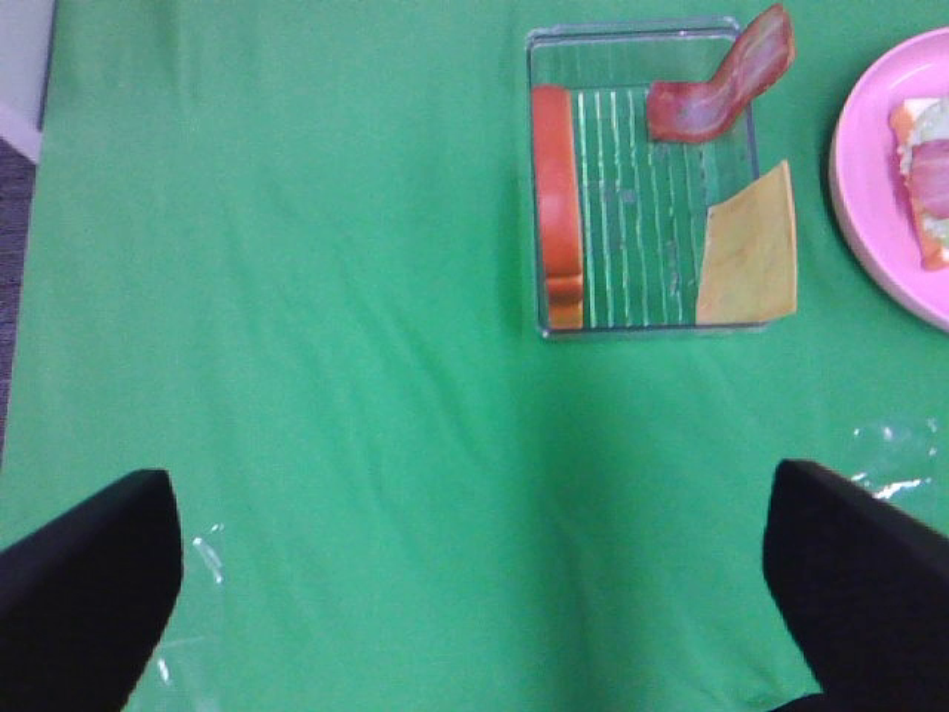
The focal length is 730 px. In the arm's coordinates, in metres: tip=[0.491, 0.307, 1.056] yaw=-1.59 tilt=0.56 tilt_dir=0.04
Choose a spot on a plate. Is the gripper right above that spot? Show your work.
Plate: pixel (871, 200)
Spot straight below the gripper: (478, 482)
Error right in the image ≈ 0.248 m
Error up in the image ≈ 0.180 m
Image right, in the arm's axes = (cos(yaw), sin(yaw)) = (cos(-1.59), sin(-1.59)) = (-0.019, -1.000)
Image up, in the arm's axes = (-sin(yaw), cos(yaw)) = (1.000, -0.019)
Move = error right × image right + error up × image up = 0.248 × (-0.019, -1.000) + 0.180 × (1.000, -0.019) = (0.175, -0.251) m
Goal = tip + move = (0.491, 0.307) + (0.175, -0.251) = (0.666, 0.056) m
Distance to move = √(0.175² + (-0.251)²) = 0.306 m
Lined up (within 0.02 m)? 0.306 ≥ 0.02, so no
